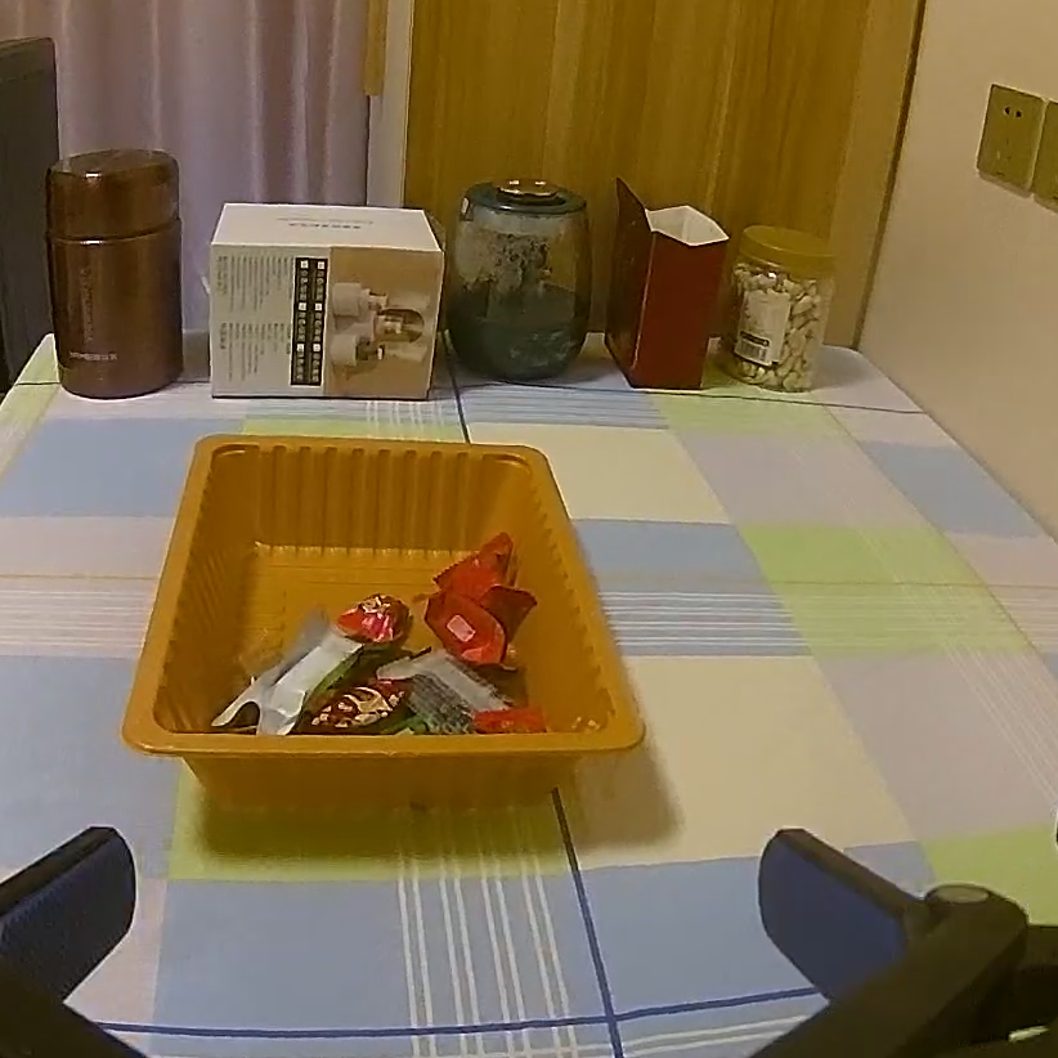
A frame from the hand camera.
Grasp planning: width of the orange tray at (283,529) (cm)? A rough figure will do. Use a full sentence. The width across the orange tray at (283,529) works out to 21 centimetres.
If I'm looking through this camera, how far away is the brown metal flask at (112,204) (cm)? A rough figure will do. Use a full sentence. The depth of the brown metal flask at (112,204) is 68 centimetres.
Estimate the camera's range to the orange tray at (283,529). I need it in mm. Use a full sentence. The distance between the lens and the orange tray at (283,529) is 596 millimetres.
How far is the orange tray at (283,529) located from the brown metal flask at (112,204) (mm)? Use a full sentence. The actual distance between the orange tray at (283,529) and the brown metal flask at (112,204) is close to 325 millimetres.
